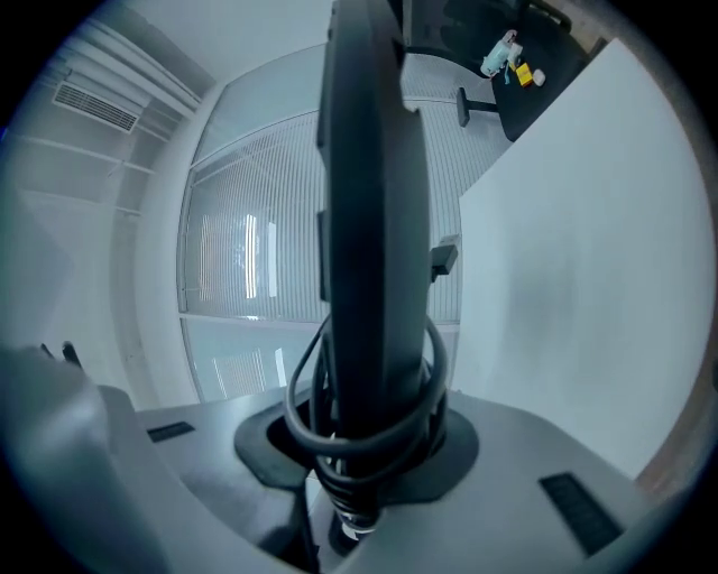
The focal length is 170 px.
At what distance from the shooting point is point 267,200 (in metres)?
0.67

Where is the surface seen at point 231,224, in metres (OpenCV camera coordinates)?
(-0.653, -0.333, 0.709)

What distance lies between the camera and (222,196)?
0.72 meters

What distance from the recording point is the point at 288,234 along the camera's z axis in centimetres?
65.8

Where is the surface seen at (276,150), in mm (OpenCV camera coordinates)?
(-414, -692, 649)

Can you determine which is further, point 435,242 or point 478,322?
point 435,242

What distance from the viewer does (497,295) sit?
334 millimetres

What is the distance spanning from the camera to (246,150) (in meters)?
0.68

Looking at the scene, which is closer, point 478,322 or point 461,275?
point 478,322

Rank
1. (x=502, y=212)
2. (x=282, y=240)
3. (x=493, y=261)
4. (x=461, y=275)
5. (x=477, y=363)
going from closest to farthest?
(x=502, y=212)
(x=493, y=261)
(x=477, y=363)
(x=461, y=275)
(x=282, y=240)

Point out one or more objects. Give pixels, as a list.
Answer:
- cable [364,446]

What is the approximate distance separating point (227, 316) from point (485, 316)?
1085mm

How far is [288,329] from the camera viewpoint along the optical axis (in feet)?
2.23

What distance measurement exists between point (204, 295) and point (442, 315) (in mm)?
1204

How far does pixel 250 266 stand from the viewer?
0.70m

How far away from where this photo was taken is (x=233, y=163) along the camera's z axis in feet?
2.29

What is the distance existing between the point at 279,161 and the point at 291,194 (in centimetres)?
21.3

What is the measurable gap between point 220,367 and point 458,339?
122.6cm
